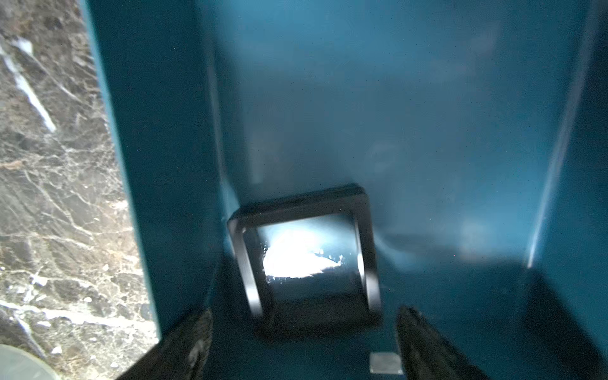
Question: How far away does the spot at (x=70, y=256) sit from the point where this was shot? Give it in cm. Digits only.
Answer: 14.2

Question: How far away does the spot at (x=521, y=272) sit from the point where this was shot? Give it in cm. Digits only.
Answer: 12.5

Question: How far away does the spot at (x=302, y=226) sit from the point where this was shot? Give it in cm. Digits only.
Answer: 12.5

